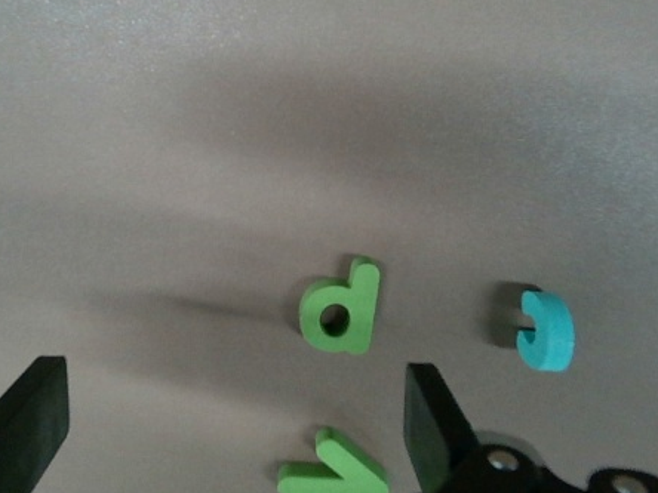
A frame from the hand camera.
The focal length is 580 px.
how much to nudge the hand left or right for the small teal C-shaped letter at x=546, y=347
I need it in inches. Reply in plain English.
About 4in to the right.
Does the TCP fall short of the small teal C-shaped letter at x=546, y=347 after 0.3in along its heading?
Yes
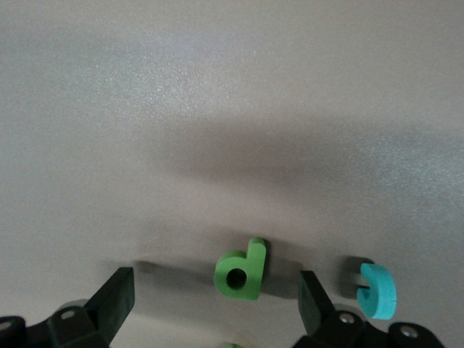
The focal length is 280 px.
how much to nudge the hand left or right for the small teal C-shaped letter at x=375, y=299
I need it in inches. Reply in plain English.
About 3in to the right.
